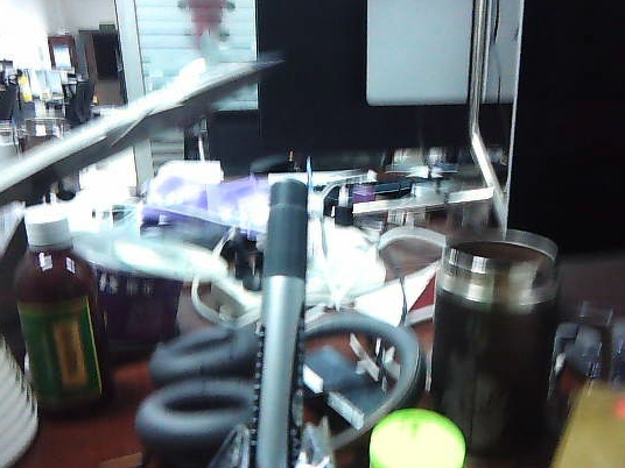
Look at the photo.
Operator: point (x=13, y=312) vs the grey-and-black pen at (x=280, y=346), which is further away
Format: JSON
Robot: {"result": "point (x=13, y=312)"}
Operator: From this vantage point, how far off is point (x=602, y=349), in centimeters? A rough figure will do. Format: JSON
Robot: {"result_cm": 35}
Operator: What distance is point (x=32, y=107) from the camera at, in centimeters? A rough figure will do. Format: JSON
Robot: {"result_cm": 503}
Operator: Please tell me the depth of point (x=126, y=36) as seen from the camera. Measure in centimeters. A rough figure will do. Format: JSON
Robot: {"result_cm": 231}
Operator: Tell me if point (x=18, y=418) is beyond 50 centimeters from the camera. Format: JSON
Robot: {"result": false}
